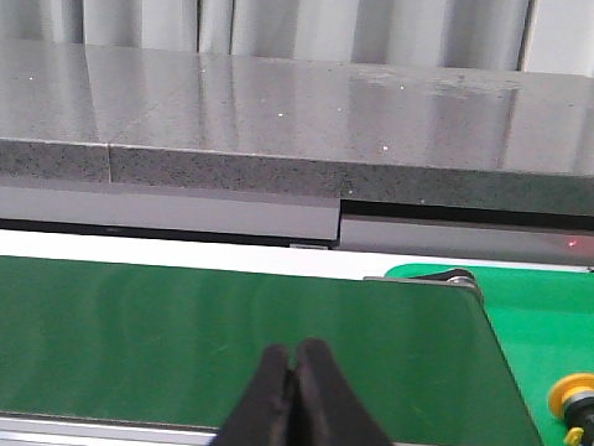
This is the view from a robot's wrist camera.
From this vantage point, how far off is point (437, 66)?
1128 millimetres

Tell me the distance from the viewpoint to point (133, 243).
589 millimetres

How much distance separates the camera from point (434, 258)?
602 millimetres

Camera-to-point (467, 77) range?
1029 millimetres

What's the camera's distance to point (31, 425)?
275 millimetres

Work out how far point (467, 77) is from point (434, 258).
531 millimetres

